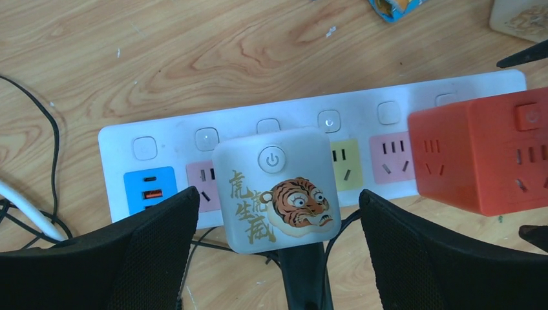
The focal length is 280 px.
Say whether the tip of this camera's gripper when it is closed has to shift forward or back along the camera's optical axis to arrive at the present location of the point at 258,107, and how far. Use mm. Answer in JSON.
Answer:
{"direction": "forward", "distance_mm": 39}

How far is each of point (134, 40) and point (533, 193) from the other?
0.27m

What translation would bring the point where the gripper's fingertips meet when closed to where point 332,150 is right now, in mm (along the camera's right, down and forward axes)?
(37, -23, 41)

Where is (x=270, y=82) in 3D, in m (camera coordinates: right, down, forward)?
(-0.007, -0.059, 0.218)

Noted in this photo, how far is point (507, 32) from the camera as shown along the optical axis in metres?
0.22

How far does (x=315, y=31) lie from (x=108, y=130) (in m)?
0.17

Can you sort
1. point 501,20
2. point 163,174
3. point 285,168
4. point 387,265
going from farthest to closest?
point 501,20 > point 163,174 > point 285,168 > point 387,265

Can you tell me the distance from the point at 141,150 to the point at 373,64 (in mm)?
184

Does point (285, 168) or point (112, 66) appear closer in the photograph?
point (285, 168)

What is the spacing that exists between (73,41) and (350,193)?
23.6 centimetres

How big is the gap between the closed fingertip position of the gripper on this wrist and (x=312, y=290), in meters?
0.06

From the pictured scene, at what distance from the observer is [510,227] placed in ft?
0.75

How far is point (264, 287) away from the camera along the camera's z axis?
0.22 metres

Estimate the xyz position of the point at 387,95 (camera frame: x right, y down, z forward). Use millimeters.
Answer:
(75, -43, 191)

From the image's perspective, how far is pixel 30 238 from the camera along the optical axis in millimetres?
212

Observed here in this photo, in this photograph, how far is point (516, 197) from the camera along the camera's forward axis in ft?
0.45

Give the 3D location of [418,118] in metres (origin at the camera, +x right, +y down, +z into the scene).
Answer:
(0.089, -0.025, 0.177)

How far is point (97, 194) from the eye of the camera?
0.21 m

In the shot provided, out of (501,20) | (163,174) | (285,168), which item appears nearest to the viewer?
(285,168)

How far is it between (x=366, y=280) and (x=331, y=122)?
13.3cm

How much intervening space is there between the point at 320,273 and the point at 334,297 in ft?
0.29

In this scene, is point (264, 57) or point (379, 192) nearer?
point (379, 192)

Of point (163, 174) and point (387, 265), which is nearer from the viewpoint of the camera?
point (387, 265)

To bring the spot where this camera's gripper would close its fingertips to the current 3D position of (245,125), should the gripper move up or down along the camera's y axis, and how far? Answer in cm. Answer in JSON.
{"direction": "up", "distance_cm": 4.0}

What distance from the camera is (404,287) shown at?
0.09 meters

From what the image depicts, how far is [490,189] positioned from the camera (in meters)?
0.14

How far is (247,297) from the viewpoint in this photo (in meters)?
0.22
